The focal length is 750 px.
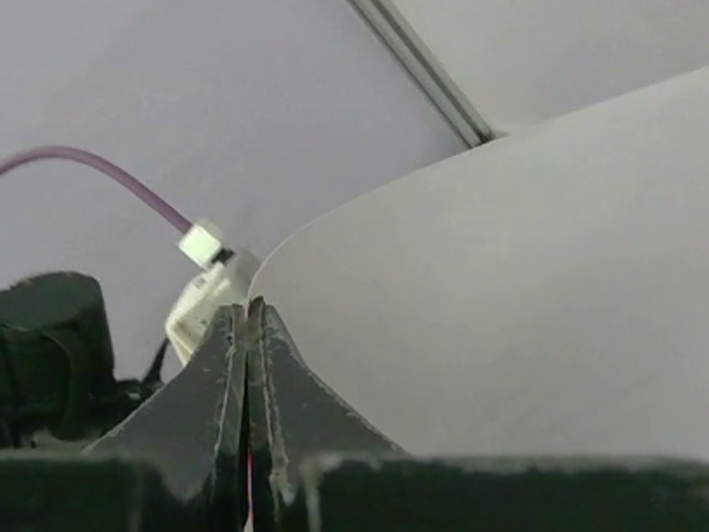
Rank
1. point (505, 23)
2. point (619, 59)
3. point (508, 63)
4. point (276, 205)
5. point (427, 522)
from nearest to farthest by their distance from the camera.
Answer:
point (427, 522) < point (619, 59) < point (505, 23) < point (508, 63) < point (276, 205)

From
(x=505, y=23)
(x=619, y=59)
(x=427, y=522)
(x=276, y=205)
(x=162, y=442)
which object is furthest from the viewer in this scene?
(x=276, y=205)

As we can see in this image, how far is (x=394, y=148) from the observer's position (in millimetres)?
923

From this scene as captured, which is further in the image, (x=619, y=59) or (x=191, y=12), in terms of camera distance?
(x=191, y=12)

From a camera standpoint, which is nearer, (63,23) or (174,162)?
(63,23)

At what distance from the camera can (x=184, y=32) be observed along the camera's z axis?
0.755 m

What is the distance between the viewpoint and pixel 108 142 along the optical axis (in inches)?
29.34

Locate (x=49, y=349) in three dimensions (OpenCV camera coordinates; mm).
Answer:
(-148, 41, 350)

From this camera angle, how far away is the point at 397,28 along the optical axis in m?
0.855

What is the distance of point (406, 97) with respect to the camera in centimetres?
91.4

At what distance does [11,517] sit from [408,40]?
881mm

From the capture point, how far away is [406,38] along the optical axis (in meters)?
0.864

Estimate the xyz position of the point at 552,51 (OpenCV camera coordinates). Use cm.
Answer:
(18.0, -20.0, 71.5)

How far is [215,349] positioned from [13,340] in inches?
10.82

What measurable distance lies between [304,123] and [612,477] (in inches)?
33.06

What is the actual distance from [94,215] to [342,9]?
36.0 cm

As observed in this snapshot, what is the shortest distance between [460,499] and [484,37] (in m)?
0.786

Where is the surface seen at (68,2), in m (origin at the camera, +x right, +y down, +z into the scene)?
(-0.278, -0.256, 0.689)

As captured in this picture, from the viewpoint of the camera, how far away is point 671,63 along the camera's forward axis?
62.1cm

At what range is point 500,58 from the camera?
0.786 m

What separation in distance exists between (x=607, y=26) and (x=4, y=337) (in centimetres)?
52.4

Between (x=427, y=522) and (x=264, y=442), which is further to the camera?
(x=264, y=442)

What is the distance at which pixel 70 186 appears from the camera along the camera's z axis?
736 millimetres
